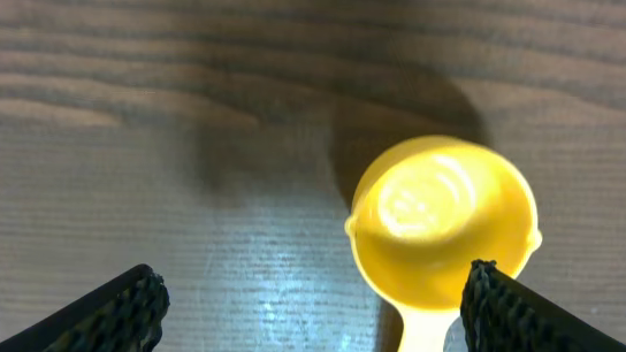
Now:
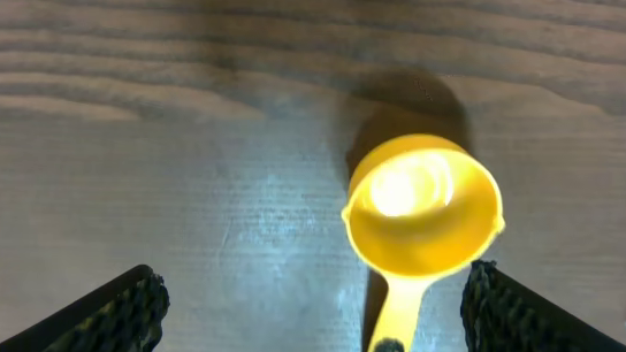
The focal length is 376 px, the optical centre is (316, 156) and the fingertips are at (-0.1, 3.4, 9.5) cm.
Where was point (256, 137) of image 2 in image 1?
[247, 146]
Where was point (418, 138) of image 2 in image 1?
[434, 138]
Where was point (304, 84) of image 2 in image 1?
[303, 87]
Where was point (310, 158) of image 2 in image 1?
[308, 171]
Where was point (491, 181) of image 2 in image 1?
[524, 181]
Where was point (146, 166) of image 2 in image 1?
[124, 179]
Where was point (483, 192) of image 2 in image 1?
[514, 200]
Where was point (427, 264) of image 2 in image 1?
[449, 296]
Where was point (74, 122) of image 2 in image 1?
[49, 128]
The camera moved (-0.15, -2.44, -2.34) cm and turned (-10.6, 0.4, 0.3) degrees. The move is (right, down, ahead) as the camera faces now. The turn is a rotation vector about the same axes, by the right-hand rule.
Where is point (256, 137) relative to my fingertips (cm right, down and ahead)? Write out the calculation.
Same point in image 1: (247, 146)
Lens distortion: small
With the camera's turn undone = (247, 146) rotated by (10.6, -0.4, -0.3) degrees = (242, 76)
Shift in y = 76 - 137 = -61 px
Pixels from centre = 76 - 156 = -80 px
Depth = (focal length × move down - pixels from centre × move ahead) / shift = (376 × (-2.44) - (-80) × (-2.34)) / (-61) = (-917.44 - 187.2) / (-61) = -1104.64 / (-61) = 18.1 cm
Right of the camera = (x - centre x) × depth / focal length = (256 - 316) × 18.1 / 376 = -2.9 cm
Down from the camera = (y - centre y) × depth / focal length = (137 - 156) × 18.1 / 376 = -0.9 cm
From the fingertips = (right, down, depth) - fingertips = (-2.9, -0.9, 18.1) - (-0.1, 3.4, 9.5) = (-2.8, -4.3, 8.6) cm
Between the fingers? no
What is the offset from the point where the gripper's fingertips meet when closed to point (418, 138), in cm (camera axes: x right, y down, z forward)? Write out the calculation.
Same point in image 1: (434, 138)
Lens distortion: small
With the camera's turn undone = (434, 138) rotated by (10.6, -0.4, -0.3) degrees = (434, 66)
Shift in y = 66 - 138 = -72 px
Pixels from centre = 66 - 156 = -90 px
Depth = (focal length × move down - pixels from centre × move ahead) / shift = (376 × (-2.44) - (-90) × (-2.34)) / (-72) = (-917.44 - 210.6) / (-72) = -1128.04 / (-72) = 15.7 cm
Right of the camera = (x - centre x) × depth / focal length = (418 - 316) × 15.7 / 376 = 4.3 cm
Down from the camera = (y - centre y) × depth / focal length = (138 - 156) × 15.7 / 376 = -0.8 cm
From the fingertips = (right, down, depth) - fingertips = (4.3, -0.8, 15.7) - (-0.1, 3.4, 9.5) = (4.4, -4.2, 6.2) cm
Between the fingers? no
